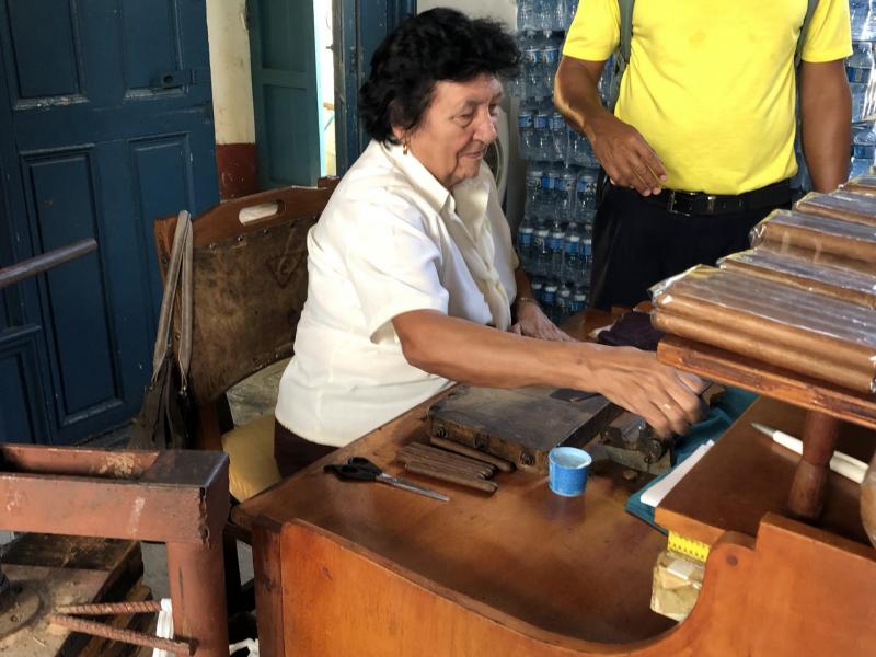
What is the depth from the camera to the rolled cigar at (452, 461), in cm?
124.3
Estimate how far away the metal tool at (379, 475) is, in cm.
120.5
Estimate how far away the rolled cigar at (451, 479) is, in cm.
119.5
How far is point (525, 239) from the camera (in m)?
4.47
